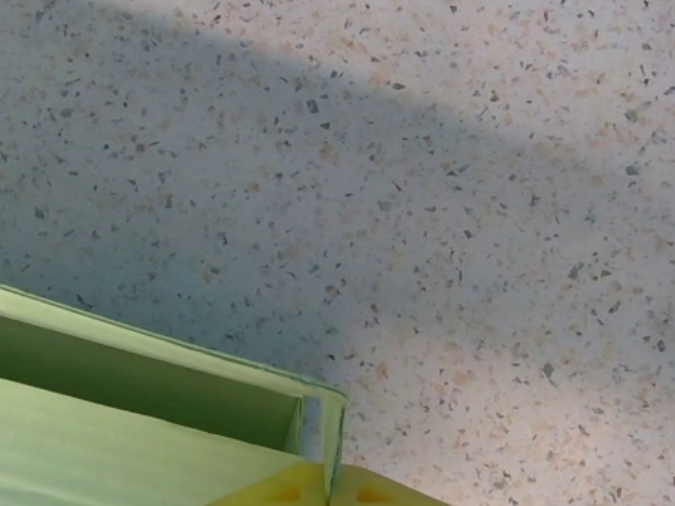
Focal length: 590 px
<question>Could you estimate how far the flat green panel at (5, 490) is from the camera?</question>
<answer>10.1 centimeters</answer>
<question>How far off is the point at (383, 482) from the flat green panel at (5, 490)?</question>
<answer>7.0 centimeters</answer>
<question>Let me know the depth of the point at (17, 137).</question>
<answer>19.6 centimeters</answer>
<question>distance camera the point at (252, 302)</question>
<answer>18.7 centimeters</answer>
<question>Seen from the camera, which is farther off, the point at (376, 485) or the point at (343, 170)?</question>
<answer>The point at (343, 170)</answer>
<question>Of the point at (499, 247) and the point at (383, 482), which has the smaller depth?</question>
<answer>The point at (383, 482)</answer>
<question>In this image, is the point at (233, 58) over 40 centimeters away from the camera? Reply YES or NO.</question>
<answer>NO</answer>
